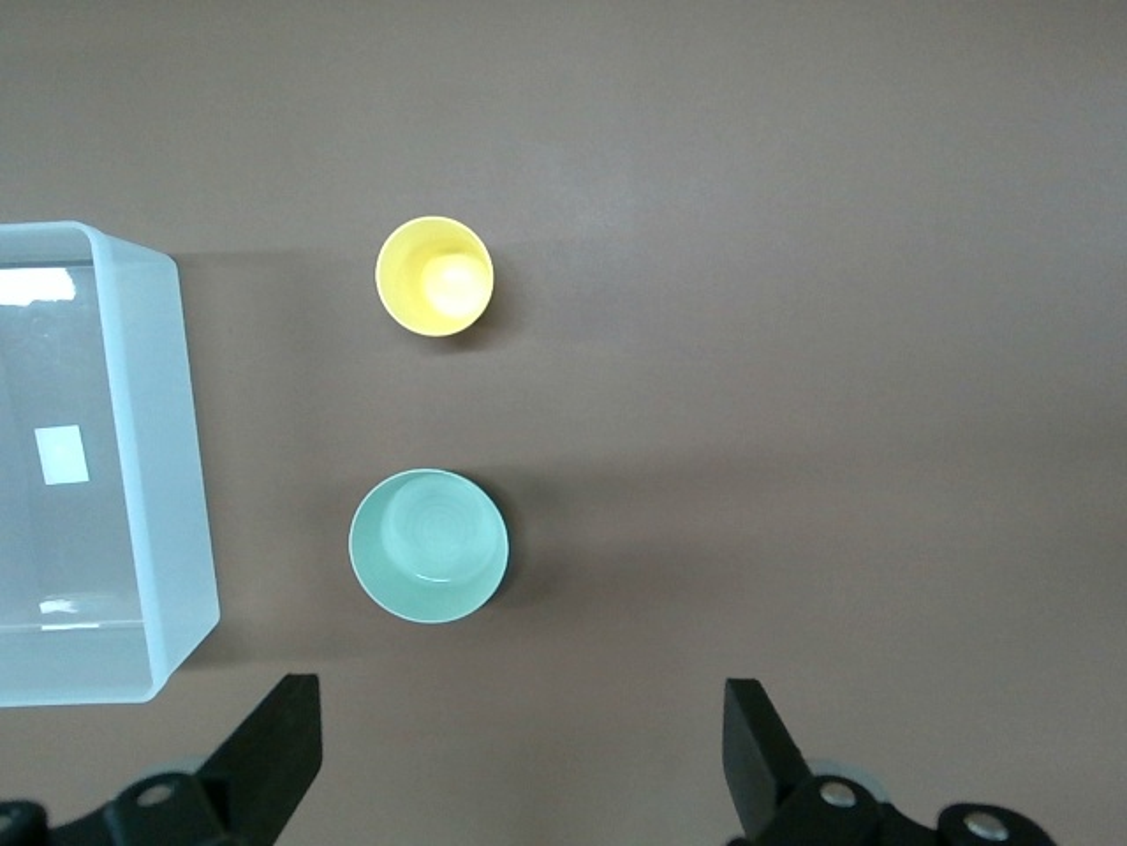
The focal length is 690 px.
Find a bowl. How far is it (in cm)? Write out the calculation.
Pixel: (428, 545)
Opposite edges: (349, 546), (509, 546)
Size in pixels = 509 − 349 = 160 px
Actual size ≈ 12.5 cm
Distance from the camera = focal length × actual size / size in pixels = 690 × 12.5 / 160 = 53.9 cm
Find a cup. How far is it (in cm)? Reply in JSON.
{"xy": [435, 279], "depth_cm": 52.5}
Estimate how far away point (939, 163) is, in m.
0.51
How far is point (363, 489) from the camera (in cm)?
55.4
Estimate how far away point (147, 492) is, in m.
0.47
